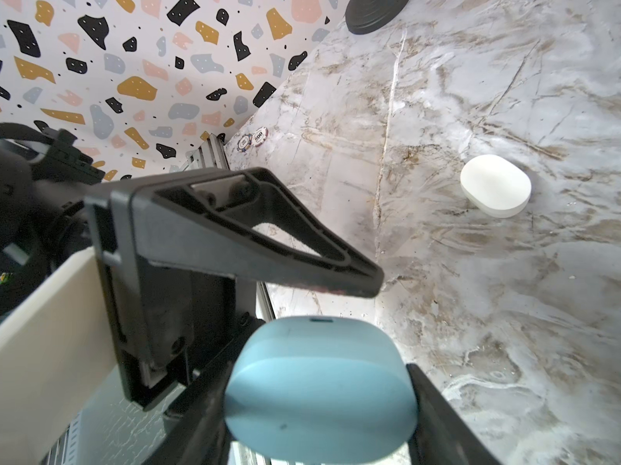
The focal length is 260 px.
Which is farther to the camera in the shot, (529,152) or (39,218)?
(529,152)

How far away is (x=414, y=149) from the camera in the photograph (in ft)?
1.012

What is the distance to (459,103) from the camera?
296 millimetres

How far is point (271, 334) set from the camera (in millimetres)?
81

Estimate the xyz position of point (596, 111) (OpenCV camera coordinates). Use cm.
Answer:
(25.4, -10.0, 22.0)

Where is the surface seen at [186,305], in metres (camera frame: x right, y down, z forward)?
(-0.053, 0.029, 0.114)

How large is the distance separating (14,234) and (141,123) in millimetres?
511

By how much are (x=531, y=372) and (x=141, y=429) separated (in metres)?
0.511

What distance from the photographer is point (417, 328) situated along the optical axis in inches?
9.65

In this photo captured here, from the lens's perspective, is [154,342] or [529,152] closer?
[154,342]

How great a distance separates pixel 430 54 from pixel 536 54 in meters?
0.119

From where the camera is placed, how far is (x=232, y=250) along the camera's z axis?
0.275ft

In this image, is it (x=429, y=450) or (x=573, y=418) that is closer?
(x=429, y=450)

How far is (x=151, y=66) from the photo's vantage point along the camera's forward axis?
1.616 feet

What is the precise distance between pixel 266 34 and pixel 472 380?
24.10 inches

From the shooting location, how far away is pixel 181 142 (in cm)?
60.6

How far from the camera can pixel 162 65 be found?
0.497m

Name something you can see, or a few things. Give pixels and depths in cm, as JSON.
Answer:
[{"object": "closed light blue charging case", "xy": [317, 386], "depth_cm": 7.4}, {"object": "closed white case", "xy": [495, 185], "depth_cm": 22.4}]
